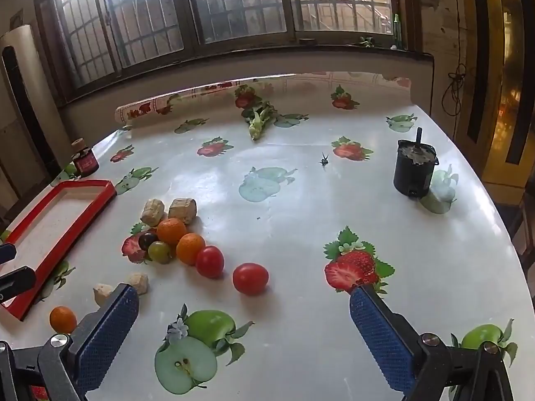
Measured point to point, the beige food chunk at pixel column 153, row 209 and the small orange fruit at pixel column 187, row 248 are 106mm apart.
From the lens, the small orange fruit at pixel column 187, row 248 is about 228mm away.
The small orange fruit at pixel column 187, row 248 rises 28mm from the table.
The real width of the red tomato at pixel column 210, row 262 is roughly 25mm.
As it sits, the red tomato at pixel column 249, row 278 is 22mm tall.
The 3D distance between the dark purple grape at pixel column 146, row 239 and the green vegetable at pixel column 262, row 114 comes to 329mm.
